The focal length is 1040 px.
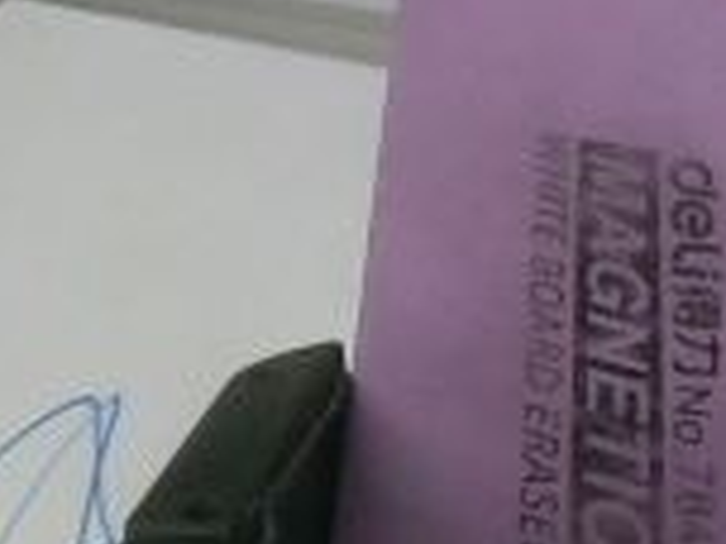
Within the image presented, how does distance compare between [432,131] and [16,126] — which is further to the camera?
[16,126]

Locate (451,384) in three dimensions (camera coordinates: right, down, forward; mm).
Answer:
(8, 10, 89)

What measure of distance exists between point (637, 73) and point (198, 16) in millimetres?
237

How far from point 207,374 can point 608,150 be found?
149mm

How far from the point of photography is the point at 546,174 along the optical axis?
0.10 meters

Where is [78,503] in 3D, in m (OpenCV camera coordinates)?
(-0.059, 0.049, 0.224)

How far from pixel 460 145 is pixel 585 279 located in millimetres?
18

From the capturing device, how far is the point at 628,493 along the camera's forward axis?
8.1cm

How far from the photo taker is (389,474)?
3.40 inches

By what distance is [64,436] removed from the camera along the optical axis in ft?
0.78

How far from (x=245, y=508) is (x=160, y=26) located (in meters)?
0.27

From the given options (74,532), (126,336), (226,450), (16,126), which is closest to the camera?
(226,450)

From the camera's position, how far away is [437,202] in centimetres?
9.7

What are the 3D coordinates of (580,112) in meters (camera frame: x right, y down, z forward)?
(0.021, -0.015, 0.099)

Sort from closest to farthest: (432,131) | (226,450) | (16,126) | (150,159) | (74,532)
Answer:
1. (226,450)
2. (432,131)
3. (74,532)
4. (150,159)
5. (16,126)

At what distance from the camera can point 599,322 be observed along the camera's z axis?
8.9 cm

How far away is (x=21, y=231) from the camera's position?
293mm

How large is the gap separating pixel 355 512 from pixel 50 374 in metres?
0.18

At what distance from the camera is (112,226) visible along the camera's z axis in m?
0.28

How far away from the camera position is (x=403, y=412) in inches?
3.48

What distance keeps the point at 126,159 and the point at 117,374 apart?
0.237 ft

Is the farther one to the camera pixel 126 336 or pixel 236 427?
pixel 126 336

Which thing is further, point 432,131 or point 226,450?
point 432,131
